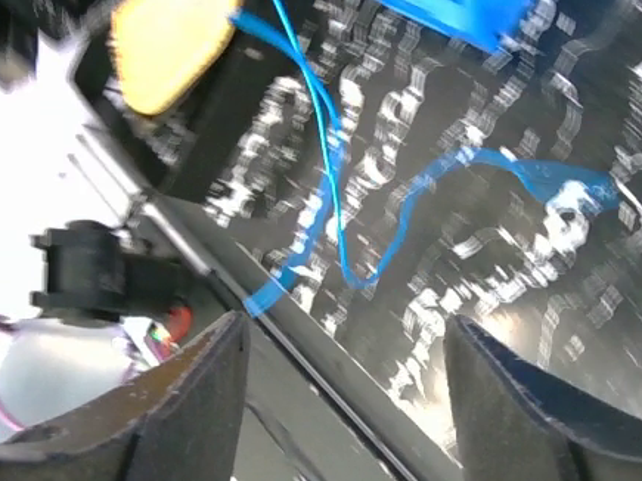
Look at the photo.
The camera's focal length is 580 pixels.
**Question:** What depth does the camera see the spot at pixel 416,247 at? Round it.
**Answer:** 17 inches

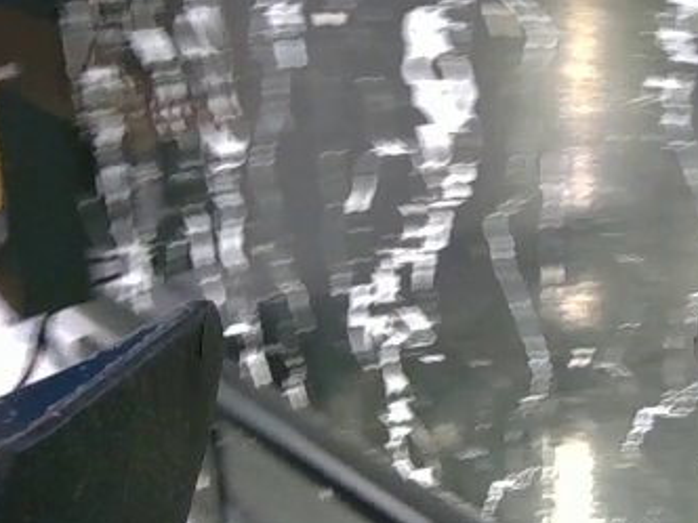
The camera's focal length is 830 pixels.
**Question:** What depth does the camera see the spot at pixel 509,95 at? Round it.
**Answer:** 10 inches

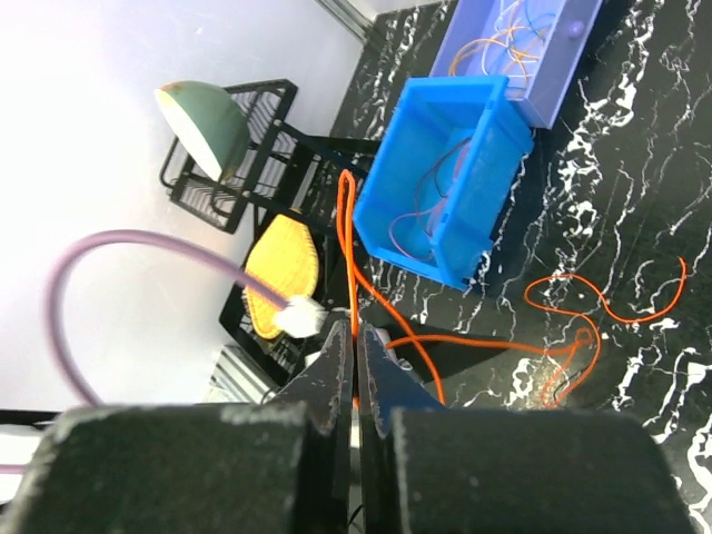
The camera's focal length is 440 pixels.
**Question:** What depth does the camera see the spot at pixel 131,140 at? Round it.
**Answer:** 28 inches

